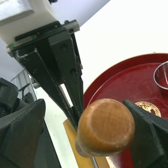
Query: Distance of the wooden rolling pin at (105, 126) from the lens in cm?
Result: 8.1 centimeters
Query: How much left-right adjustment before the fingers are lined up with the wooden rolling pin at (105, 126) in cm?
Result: right by 1.3 centimeters
